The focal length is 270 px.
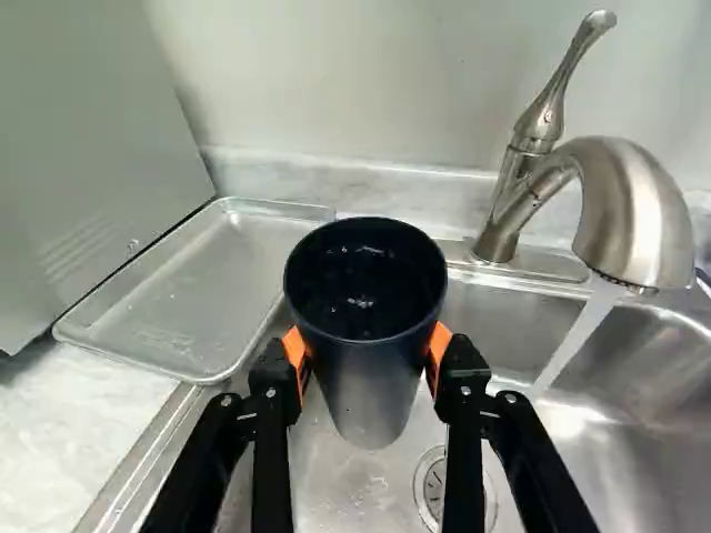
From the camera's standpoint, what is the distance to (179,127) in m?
0.389

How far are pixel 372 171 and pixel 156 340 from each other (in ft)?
1.222

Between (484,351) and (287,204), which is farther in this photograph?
(287,204)

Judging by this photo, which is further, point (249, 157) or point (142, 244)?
point (249, 157)

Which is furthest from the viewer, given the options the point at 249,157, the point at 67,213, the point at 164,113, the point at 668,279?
the point at 249,157

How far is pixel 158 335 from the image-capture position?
11.95 inches

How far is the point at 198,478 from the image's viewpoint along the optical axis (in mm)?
89

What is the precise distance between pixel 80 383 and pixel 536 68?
0.624m

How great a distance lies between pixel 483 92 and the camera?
1.148 feet

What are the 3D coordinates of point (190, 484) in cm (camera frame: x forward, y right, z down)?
(8.7, -5.8, 6.9)

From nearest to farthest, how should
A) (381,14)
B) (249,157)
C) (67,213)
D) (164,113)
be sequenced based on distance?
(67,213) < (381,14) < (164,113) < (249,157)

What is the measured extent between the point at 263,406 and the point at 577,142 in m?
0.248

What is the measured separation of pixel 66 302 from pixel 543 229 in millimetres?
643

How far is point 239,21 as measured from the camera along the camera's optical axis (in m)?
0.357

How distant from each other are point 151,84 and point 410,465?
25.07 inches

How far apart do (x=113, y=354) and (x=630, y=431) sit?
0.674 meters

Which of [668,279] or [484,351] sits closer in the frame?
[668,279]

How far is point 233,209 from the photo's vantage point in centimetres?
49.6

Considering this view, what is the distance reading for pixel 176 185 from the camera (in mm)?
402

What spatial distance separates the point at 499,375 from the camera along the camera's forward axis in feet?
1.458

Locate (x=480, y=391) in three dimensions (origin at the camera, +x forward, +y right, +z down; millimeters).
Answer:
(121, 53, 52)

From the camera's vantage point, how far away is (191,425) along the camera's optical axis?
0.237m

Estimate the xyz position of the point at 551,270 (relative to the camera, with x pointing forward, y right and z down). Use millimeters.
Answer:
(369, 260, -9)
